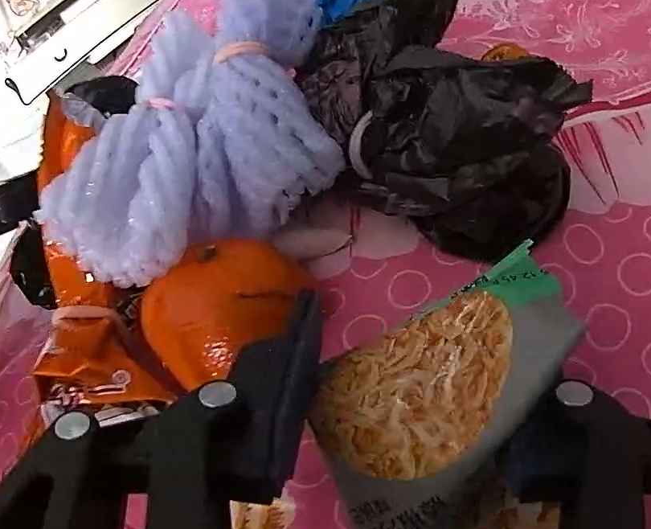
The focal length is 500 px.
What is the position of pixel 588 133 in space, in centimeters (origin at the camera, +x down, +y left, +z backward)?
(-4.8, -10.0, -16.5)

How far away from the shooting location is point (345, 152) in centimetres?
16.1

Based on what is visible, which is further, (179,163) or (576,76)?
(576,76)

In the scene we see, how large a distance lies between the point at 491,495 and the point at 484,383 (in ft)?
0.125

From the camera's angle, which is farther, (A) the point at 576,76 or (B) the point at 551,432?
(A) the point at 576,76

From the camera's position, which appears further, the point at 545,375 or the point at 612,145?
the point at 612,145

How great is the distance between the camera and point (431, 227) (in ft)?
0.523

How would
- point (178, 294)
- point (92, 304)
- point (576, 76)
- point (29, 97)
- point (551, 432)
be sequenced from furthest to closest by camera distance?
point (29, 97)
point (576, 76)
point (92, 304)
point (178, 294)
point (551, 432)

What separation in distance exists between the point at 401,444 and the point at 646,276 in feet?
0.298

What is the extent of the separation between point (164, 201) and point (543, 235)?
0.116 m

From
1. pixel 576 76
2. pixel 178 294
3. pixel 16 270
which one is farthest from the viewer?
pixel 16 270

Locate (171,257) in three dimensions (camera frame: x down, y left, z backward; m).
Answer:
(-0.001, 0.046, -0.144)

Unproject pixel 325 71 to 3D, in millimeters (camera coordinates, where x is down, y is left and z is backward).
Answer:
(-74, 1, -180)

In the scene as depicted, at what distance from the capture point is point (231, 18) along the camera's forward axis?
0.579 ft

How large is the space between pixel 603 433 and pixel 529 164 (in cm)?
7.8

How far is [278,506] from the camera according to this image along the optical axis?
0.125 m

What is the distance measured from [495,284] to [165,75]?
0.157m

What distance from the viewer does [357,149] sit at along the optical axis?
15.9 cm

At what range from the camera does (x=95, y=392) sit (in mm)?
133

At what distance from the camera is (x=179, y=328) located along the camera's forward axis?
14.1 centimetres

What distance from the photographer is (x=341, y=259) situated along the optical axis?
17.8 centimetres

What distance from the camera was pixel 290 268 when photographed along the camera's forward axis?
0.156 meters

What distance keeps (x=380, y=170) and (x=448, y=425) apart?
9.1 cm
